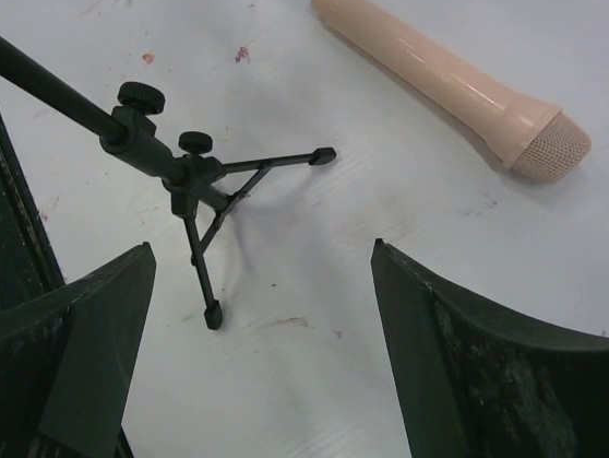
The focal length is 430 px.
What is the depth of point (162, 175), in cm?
23.1
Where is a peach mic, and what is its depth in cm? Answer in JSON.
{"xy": [537, 141], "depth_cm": 26.9}
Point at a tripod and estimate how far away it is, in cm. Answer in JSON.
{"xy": [126, 132], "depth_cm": 19.2}
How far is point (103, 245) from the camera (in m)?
0.37
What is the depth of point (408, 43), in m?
0.32
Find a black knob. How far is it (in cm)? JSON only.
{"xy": [140, 94], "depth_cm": 19.9}
